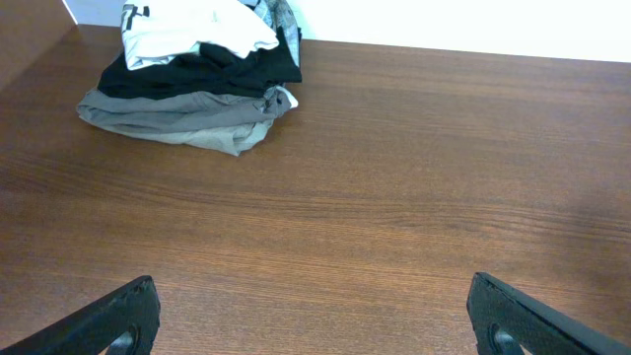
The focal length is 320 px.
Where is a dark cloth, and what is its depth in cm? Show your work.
Pixel: (213, 72)
Edges: (100, 89), (291, 59)
Apparent span = sqrt((291 - 100)^2 + (89 - 59)^2) = 193 px
Physical span ≈ 26.9 cm
Depth = focal length * physical span / apparent span = 320 * 26.9 / 193 = 44.6 cm
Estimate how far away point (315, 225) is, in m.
0.394
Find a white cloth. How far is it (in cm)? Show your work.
Pixel: (168, 26)
Edges: (123, 35), (262, 20)
Apparent span = sqrt((262 - 123)^2 + (35 - 20)^2) = 140 px
Physical span ≈ 20.0 cm
Depth = focal length * physical span / apparent span = 320 * 20.0 / 140 = 45.7 cm
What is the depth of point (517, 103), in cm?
55.1
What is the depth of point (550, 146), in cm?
49.0
